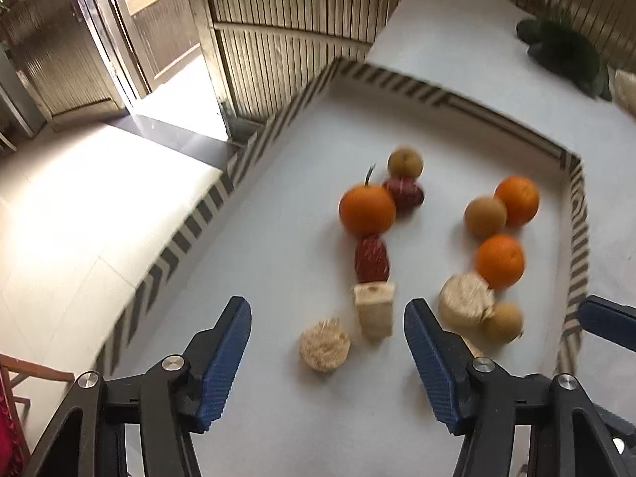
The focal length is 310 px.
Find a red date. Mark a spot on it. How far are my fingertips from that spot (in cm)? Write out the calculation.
Where the fingertips would meet: at (326, 311), depth ≈ 13.1 cm
Red date: at (372, 258), depth ≈ 16.2 cm
Forward = object depth − fingertip depth = 16.2 − 13.1 = 3.1 cm
Right of the fingertips ≈ 2.4 cm
Down from the fingertips ≈ -2.0 cm
Distance = √(forward² + right² + down²) = √(3.1² + 2.4² + (-2.0)²) = 4.4 cm
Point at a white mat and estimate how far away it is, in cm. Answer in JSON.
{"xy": [281, 430], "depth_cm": 13.5}
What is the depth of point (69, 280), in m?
0.97
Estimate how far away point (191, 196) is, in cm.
117.3
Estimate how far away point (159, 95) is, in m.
1.53
